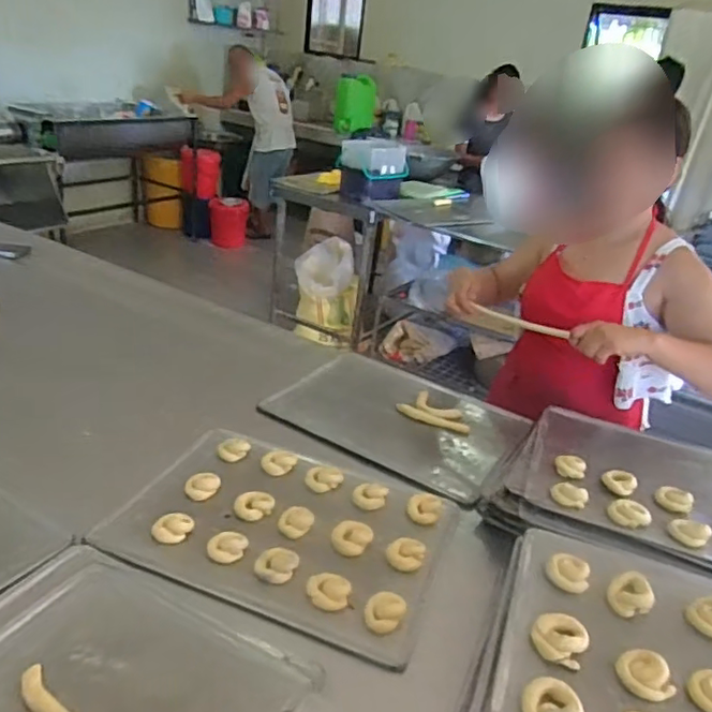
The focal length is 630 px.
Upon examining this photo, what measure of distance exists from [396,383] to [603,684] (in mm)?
758

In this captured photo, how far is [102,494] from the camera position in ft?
3.07

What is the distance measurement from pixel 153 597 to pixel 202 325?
3.026ft

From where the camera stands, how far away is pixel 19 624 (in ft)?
2.31

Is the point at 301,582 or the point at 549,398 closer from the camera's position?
the point at 301,582

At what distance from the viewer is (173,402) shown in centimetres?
128.3

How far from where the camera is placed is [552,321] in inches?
53.62

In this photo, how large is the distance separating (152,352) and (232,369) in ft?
0.65

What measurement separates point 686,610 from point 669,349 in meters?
0.48

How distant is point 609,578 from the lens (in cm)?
80.5

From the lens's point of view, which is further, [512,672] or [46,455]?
[46,455]

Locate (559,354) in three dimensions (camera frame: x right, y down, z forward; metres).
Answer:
(0.443, -0.004, 1.378)

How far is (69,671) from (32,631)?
7.0cm

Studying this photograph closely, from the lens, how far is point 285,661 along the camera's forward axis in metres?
0.70

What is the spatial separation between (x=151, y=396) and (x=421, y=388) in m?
0.56

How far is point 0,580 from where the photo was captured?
2.490ft

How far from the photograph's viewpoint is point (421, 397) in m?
1.31

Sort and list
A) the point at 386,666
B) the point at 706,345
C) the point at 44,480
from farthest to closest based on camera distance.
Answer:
the point at 706,345 > the point at 44,480 > the point at 386,666

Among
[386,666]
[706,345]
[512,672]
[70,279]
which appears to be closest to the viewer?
[512,672]

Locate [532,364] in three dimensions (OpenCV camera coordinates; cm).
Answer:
(40.2, 1.8, 143.9)

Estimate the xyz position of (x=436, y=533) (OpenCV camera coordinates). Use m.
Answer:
(0.124, 0.271, 0.966)

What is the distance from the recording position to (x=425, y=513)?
38.71 inches
